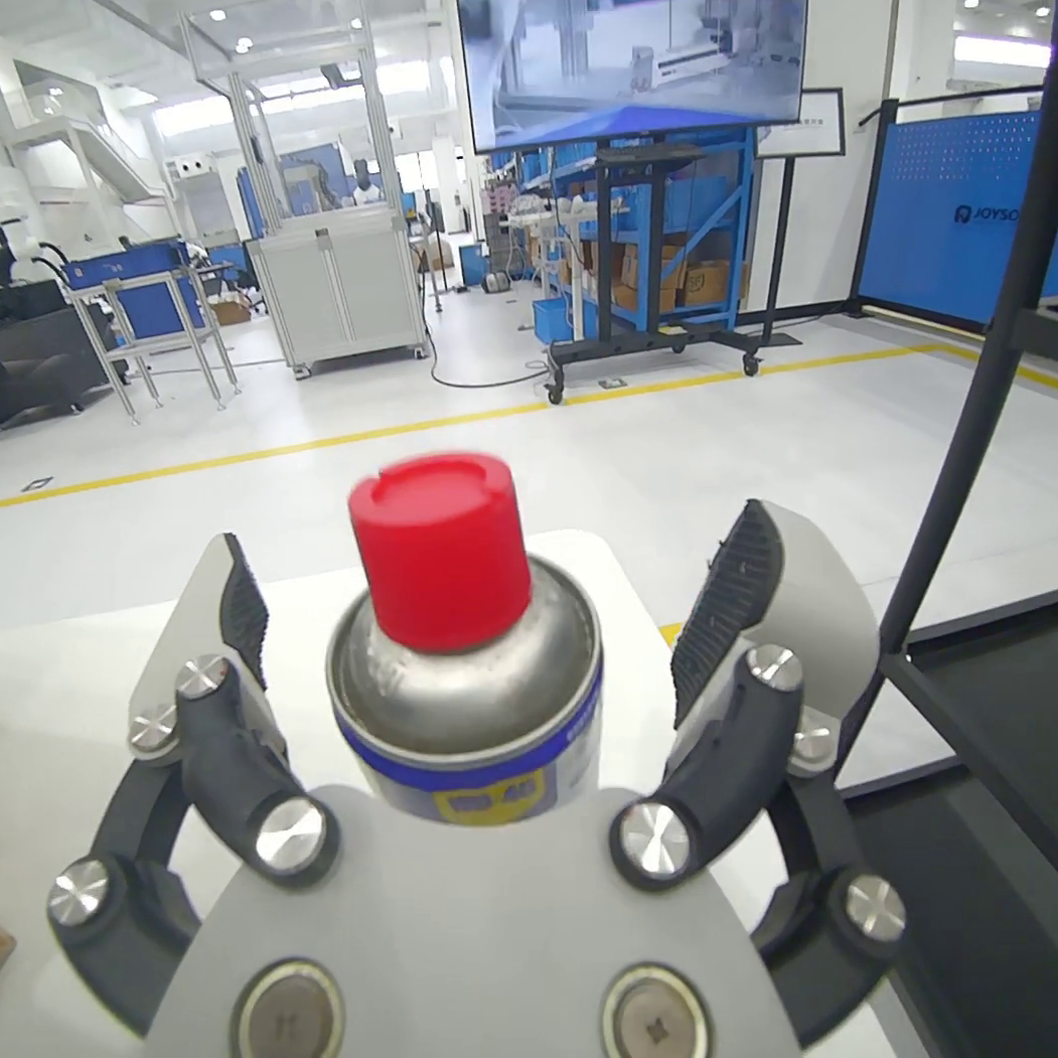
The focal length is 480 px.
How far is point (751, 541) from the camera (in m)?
0.089
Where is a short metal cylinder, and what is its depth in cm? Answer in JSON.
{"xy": [491, 735], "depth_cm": 9.2}
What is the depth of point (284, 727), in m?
0.264
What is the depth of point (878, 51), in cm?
233.4
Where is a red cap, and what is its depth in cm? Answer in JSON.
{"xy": [437, 524], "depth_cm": 8.2}
